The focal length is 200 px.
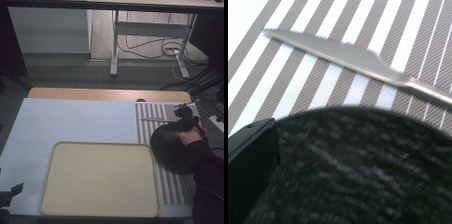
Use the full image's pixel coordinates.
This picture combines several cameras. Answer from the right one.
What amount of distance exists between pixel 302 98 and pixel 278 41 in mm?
57

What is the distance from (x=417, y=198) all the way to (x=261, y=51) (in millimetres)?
158

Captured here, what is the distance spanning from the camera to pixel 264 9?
18.6cm

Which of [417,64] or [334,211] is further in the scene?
[417,64]

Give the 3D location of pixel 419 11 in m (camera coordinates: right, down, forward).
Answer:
(0.068, -0.086, 0.166)

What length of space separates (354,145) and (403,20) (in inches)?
4.56

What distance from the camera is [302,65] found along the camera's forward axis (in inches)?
6.43

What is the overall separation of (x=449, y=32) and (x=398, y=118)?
0.10 m

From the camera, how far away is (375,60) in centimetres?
15.6

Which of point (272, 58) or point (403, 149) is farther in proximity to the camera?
point (272, 58)

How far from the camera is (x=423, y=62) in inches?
5.96

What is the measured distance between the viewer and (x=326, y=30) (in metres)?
0.17

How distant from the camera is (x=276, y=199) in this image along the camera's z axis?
0.12 meters

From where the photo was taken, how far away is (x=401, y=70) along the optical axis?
0.15 metres

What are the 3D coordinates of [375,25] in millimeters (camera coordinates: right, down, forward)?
(30, -72, 167)

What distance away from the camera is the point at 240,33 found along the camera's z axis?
17.9 centimetres

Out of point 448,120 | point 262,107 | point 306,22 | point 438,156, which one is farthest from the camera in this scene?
point 306,22
